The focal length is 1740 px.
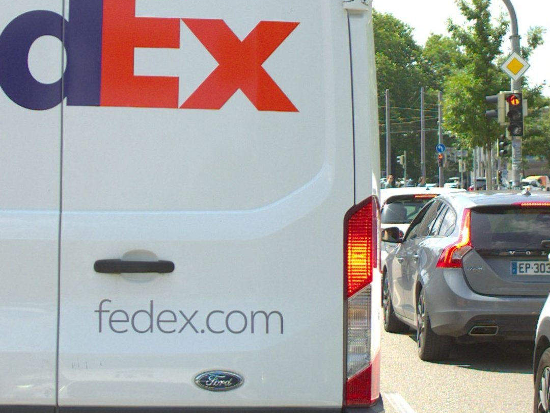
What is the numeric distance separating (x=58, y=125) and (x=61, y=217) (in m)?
0.28

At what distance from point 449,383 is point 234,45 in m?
8.61

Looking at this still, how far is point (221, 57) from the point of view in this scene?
5163 mm

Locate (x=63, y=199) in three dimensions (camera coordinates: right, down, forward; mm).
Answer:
(-626, -22, 5151)

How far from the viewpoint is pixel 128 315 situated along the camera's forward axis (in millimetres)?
5126

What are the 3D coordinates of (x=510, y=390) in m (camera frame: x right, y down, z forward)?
(1.76, 1.37, 13.17)

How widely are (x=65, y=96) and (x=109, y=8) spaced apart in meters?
0.29

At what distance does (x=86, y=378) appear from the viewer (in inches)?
201

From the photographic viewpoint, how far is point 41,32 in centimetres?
518

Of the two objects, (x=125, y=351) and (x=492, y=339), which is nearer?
(x=125, y=351)

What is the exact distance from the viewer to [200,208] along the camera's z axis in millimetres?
5184

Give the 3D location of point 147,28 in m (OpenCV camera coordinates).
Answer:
(-0.38, -0.53, 5.22)

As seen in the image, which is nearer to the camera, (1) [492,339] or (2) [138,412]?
(2) [138,412]

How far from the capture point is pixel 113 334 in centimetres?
510

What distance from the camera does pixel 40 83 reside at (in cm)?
516

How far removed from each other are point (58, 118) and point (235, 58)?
0.55 metres

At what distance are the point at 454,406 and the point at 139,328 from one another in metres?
7.36

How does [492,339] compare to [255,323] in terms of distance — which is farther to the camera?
[492,339]

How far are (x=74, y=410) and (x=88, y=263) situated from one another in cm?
43

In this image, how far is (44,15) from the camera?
5.21 metres

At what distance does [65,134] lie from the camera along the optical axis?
5.14 meters
